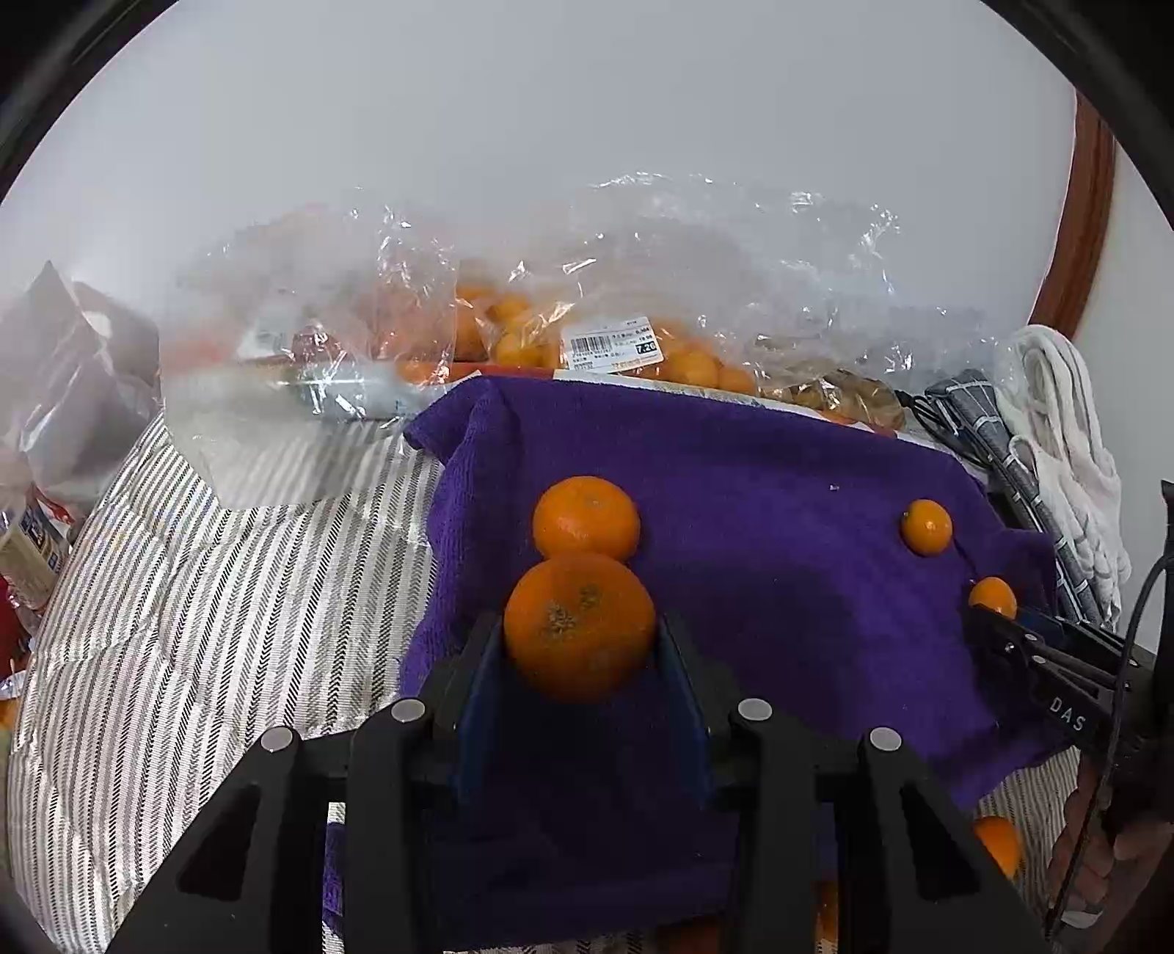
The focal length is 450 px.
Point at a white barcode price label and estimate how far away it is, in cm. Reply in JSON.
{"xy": [625, 343], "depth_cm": 26.2}
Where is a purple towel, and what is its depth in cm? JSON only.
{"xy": [772, 541], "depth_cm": 20.2}
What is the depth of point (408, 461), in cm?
21.0
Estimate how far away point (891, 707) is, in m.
0.145
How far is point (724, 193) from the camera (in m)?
0.246
